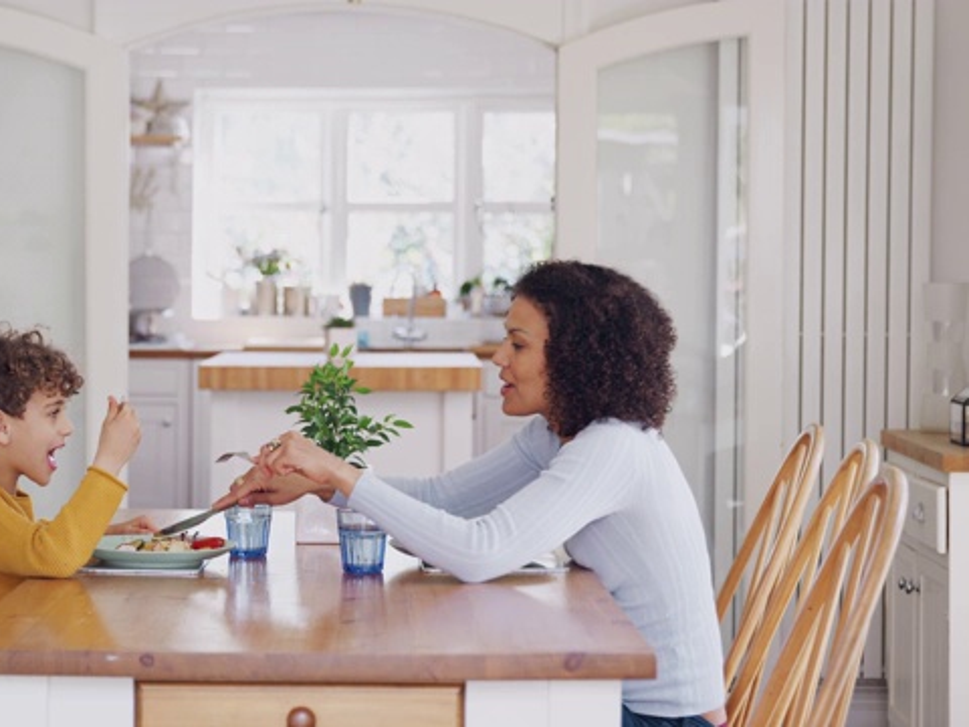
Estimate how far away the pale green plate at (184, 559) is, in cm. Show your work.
Opposite edges: (96, 547), (228, 552)
True size ≈ 18.1 cm
Apparent size = √((228 − 96)² + (552 − 547)²) = 132 px
Focal length ≈ 1790 px
Depth = focal length × true size ÷ apparent size = 1790 × 18.1 ÷ 132 = 245.4 cm
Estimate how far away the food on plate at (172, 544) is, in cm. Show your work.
Opposite edges: (118, 546), (226, 545)
True size ≈ 15.5 cm
Apparent size = √((226 − 118)² + (546 − 545)²) = 108 px
Depth = focal length × true size ÷ apparent size = 1790 × 15.5 ÷ 108 = 256.9 cm
